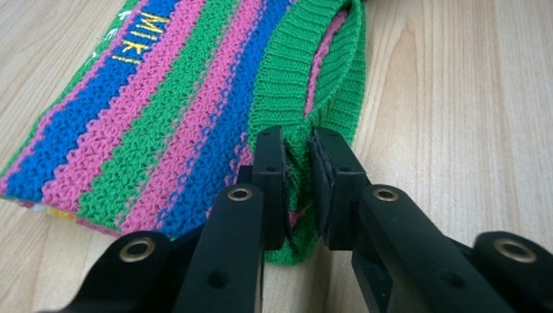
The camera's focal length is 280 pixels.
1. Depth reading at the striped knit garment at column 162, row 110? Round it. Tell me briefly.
Close to 4 inches.
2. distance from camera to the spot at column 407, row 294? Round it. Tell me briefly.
Close to 2 inches.
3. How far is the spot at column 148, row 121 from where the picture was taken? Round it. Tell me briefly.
Roughly 4 inches.
